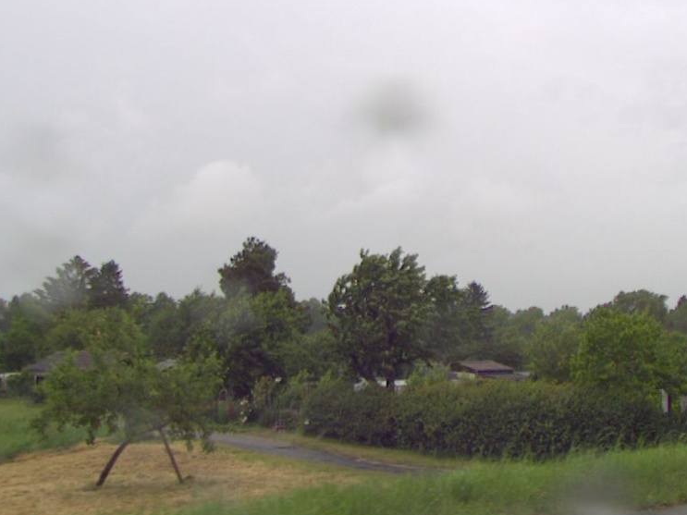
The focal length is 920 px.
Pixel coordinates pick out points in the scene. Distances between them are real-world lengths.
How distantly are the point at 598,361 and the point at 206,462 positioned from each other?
1065 centimetres

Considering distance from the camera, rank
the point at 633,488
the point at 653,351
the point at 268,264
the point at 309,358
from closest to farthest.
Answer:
1. the point at 633,488
2. the point at 653,351
3. the point at 309,358
4. the point at 268,264

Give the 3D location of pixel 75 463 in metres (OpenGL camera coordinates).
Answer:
(-7.43, -5.51, -25.14)

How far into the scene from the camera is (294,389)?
128 feet

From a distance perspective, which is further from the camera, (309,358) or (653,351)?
(309,358)

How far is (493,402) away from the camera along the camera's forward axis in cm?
2520

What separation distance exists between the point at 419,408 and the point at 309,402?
5865 millimetres

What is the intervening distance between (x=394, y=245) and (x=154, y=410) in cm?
1513

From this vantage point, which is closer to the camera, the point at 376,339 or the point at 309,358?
the point at 376,339

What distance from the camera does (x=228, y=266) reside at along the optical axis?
2779 inches

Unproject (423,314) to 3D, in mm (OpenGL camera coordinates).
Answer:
(2669, -1881, -30905)

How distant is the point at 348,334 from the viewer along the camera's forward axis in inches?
1330

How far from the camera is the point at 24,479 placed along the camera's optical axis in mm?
22518

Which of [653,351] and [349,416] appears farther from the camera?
[349,416]

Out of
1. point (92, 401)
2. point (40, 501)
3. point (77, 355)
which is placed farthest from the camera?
point (77, 355)

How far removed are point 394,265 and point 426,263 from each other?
1.46 metres

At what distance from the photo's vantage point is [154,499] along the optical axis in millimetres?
16761

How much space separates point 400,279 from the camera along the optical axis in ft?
103

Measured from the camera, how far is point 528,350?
1183 inches

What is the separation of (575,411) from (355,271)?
41.7 feet

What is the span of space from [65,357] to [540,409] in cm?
1188

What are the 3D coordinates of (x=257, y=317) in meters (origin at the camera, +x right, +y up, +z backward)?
(-4.48, -3.08, -47.81)

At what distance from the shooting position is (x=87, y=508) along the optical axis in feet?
52.3
